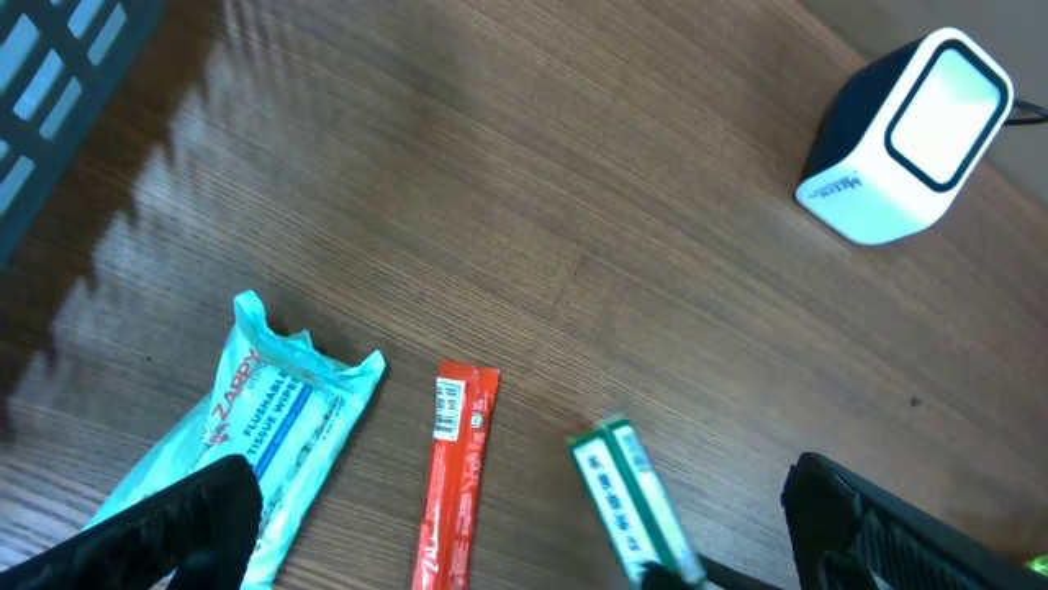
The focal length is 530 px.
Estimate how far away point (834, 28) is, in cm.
43.6
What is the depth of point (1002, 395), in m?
0.46
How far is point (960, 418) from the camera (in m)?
0.44
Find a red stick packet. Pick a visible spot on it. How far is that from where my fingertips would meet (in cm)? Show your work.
Where the fingertips would meet: pixel (520, 484), depth ≈ 9.5 cm
Red stick packet: pixel (467, 384), depth ≈ 29.6 cm
Ahead = object depth − fingertip depth = 29.6 − 9.5 = 20.1 cm
Right of the fingertips ≈ -3.1 cm
Down from the fingertips ≈ 1.5 cm
Straight-line distance = √(ahead² + right² + down²) = √(20.1² + (-3.1)² + 1.5²) = 20.4 cm
